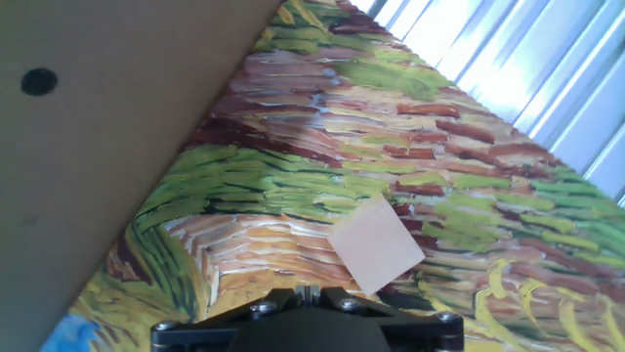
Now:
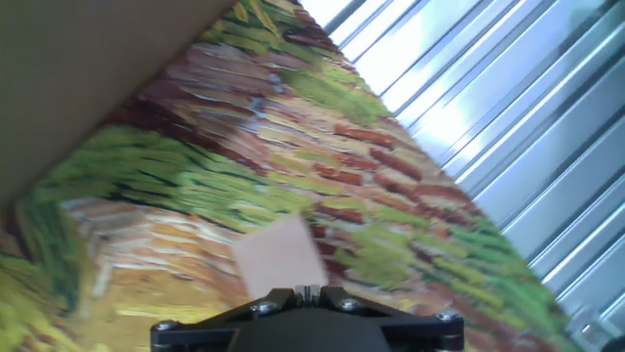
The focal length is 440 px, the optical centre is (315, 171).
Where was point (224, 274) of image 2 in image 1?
[323, 264]
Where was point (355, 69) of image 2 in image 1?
[406, 47]
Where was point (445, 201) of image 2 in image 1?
[523, 158]
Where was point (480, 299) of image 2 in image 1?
[575, 246]
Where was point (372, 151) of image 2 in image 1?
[439, 123]
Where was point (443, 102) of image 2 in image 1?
[500, 62]
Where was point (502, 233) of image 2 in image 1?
[585, 178]
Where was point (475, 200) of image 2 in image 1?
[552, 151]
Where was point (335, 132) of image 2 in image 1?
[398, 112]
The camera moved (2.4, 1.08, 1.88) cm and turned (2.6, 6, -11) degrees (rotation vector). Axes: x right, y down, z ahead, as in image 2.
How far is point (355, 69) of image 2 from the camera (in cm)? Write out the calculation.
Match in image 1: (406, 47)
Lens distortion: small
Without the rotation = (406, 47) rotated by (-2.6, -6, 11) degrees = (378, 85)
Parallax in x = 378 - 355 = 23 px
Pixels from centre = 378 - 315 = 63 px
Depth = (focal length * move right - pixels from centre * move ahead) / parallax = (440 * 2.4 - 63 * 1.88) / 23 = (1056 - 118.44) / 23 = 937.56 / 23 = 40.8 cm
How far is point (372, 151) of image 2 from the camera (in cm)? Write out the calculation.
Match in image 1: (439, 123)
Lens distortion: small
Without the rotation = (439, 123) rotated by (-2.6, -6, 11) degrees = (395, 163)
Parallax in x = 395 - 372 = 23 px
Pixels from centre = 395 - 315 = 80 px
Depth = (focal length * move right - pixels from centre * move ahead) / parallax = (440 * 2.4 - 80 * 1.88) / 23 = (1056 - 150.4) / 23 = 905.6 / 23 = 39.4 cm
